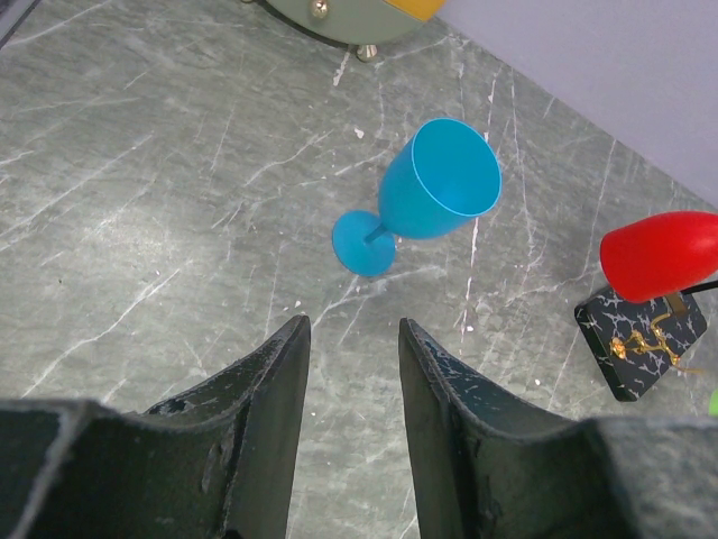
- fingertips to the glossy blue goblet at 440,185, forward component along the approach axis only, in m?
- 0.231 m
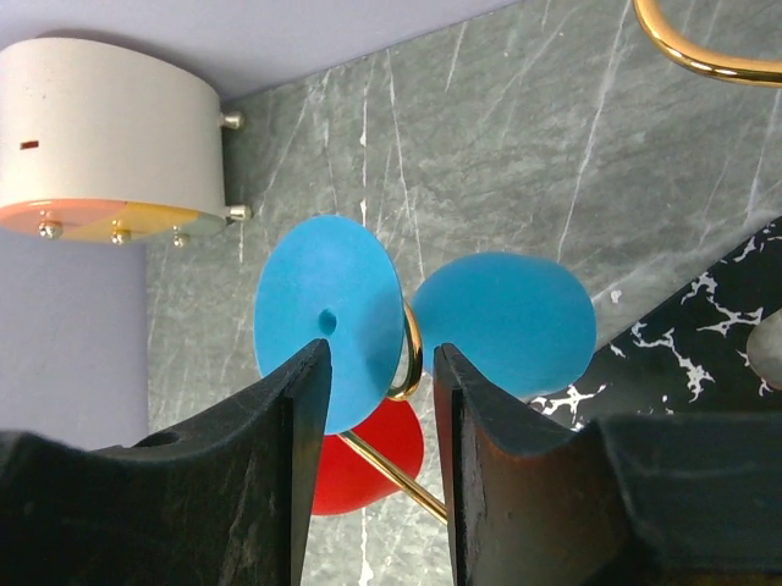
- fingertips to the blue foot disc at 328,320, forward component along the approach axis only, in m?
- 0.018 m
